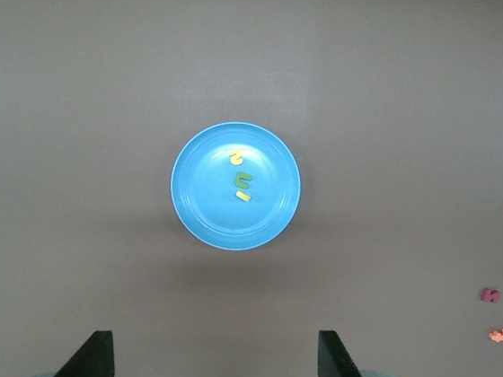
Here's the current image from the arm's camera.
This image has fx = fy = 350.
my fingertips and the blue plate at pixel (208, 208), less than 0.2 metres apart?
no
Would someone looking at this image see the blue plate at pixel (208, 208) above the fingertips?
yes
